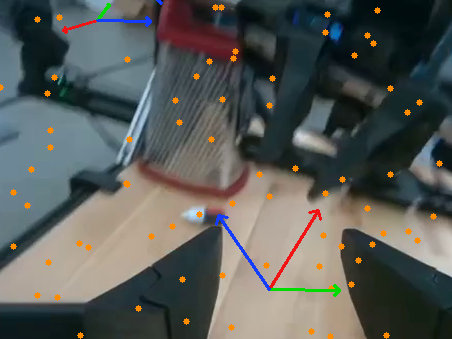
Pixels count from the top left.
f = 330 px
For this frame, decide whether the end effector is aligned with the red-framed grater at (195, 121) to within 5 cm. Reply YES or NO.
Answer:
NO
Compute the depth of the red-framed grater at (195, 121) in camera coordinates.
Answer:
About 41.2 cm
